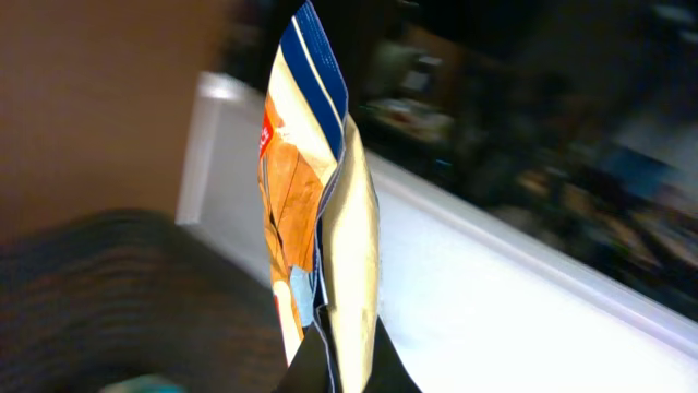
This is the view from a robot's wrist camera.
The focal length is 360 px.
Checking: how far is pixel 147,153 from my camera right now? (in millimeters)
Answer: Approximately 554 mm
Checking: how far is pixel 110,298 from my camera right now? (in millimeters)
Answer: Approximately 446 mm
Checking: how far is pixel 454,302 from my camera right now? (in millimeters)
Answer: Approximately 580 mm
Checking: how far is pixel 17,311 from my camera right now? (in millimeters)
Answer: Approximately 349 mm
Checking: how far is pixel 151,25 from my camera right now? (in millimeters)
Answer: Approximately 461 mm
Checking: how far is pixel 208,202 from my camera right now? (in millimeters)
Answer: Approximately 687 mm
